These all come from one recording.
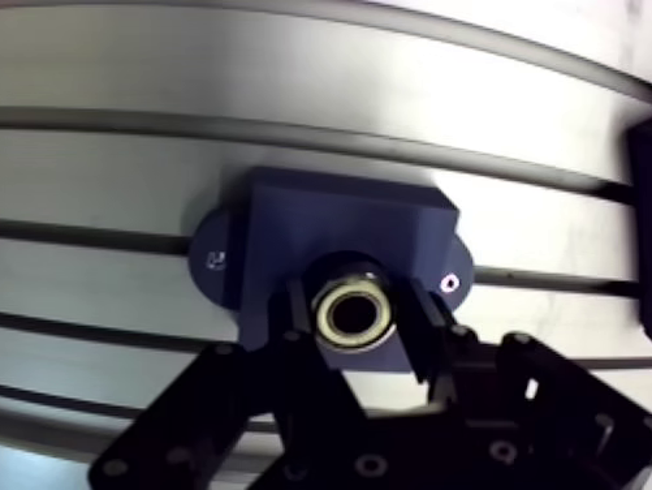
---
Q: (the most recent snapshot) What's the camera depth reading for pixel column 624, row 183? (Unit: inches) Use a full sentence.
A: By my estimate, pixel column 624, row 183 is 8.2in from the camera.
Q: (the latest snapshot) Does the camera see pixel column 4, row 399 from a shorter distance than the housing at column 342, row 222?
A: No
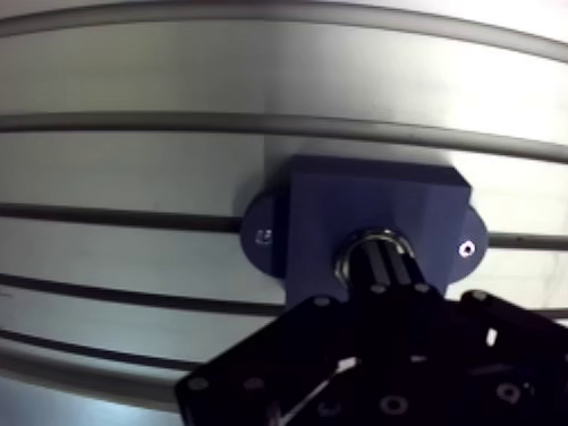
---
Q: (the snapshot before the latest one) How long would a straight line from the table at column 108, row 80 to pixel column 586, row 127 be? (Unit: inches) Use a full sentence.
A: Measured point to point, the table at column 108, row 80 and pixel column 586, row 127 are 7.8in apart.
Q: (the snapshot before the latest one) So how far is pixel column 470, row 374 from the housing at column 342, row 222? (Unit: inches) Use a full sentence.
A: The housing at column 342, row 222 lies at a distance from pixel column 470, row 374 of about 3.1in.
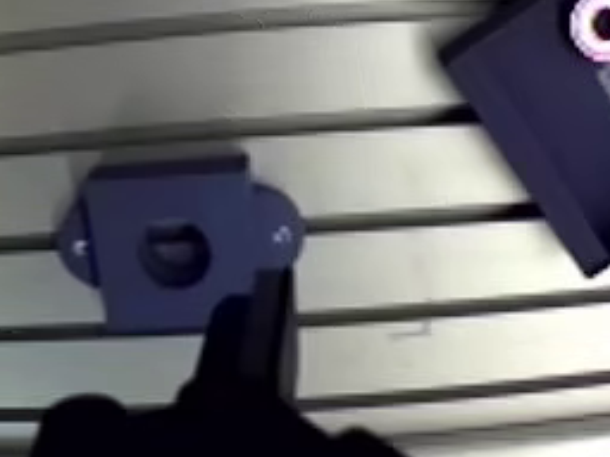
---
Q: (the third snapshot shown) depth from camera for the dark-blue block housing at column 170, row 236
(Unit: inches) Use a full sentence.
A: The depth of the dark-blue block housing at column 170, row 236 is 17.3in.
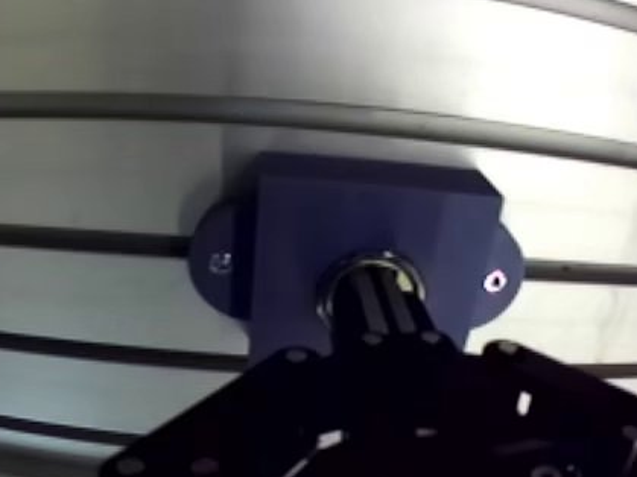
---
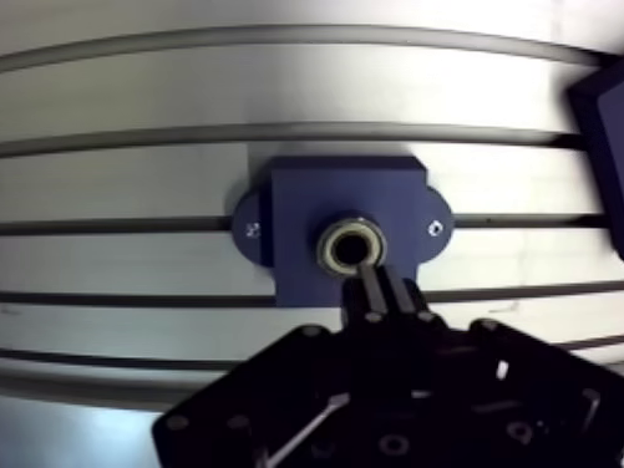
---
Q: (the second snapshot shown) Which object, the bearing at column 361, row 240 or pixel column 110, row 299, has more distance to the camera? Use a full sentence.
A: Between the bearing at column 361, row 240 and pixel column 110, row 299, the one lying at greater depth is pixel column 110, row 299.
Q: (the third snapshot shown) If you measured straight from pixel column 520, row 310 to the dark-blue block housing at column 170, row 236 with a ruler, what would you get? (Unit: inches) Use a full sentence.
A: distance from pixel column 520, row 310 to the dark-blue block housing at column 170, row 236 is roughly 7.1in
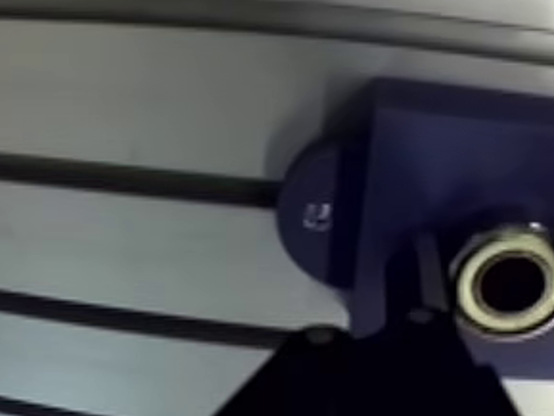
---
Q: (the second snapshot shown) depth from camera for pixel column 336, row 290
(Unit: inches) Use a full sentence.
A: From the lens, pixel column 336, row 290 is about 7.5in away.
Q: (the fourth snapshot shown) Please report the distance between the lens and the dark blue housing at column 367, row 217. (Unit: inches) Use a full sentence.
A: The distance between the lens and the dark blue housing at column 367, row 217 is 6.8in.
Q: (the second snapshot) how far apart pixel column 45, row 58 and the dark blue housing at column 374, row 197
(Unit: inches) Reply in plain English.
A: Straight-line distance, pixel column 45, row 58 to the dark blue housing at column 374, row 197: 6.5in.
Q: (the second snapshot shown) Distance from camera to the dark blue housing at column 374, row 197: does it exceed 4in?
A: Yes
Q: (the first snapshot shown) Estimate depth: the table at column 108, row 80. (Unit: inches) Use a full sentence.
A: From the lens, the table at column 108, row 80 is about 6.5in away.
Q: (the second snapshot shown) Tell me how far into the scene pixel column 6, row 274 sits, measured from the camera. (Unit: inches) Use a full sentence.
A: Relative to the camera, pixel column 6, row 274 sits at a depth of 9.4in.
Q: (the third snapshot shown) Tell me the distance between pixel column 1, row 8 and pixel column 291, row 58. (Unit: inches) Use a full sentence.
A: Measured point to point, pixel column 1, row 8 and pixel column 291, row 58 are 5.4in apart.
